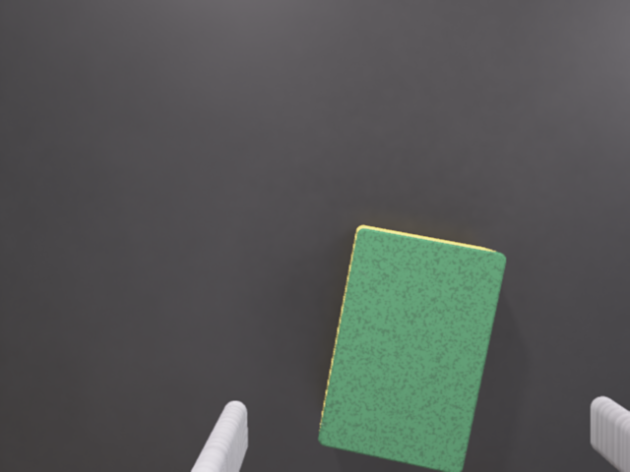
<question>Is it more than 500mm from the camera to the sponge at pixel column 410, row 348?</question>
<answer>no</answer>
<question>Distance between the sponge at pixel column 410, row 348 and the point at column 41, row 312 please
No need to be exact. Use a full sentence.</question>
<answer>A straight line from the sponge at pixel column 410, row 348 to the point at column 41, row 312 would be 194mm long.</answer>
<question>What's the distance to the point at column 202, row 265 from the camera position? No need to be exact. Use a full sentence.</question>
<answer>The range from the camera to the point at column 202, row 265 is 260mm.</answer>
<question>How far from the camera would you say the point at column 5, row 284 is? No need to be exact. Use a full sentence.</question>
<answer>The distance from the camera to the point at column 5, row 284 is 269mm.</answer>
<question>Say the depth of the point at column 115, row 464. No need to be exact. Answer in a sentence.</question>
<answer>The distance between the camera and the point at column 115, row 464 comes out to 269mm.</answer>
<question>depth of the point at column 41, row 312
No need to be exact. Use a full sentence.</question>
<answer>The range from the camera to the point at column 41, row 312 is 268mm.</answer>
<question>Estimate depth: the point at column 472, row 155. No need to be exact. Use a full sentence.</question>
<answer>The point at column 472, row 155 appears at a camera distance of 246mm.</answer>
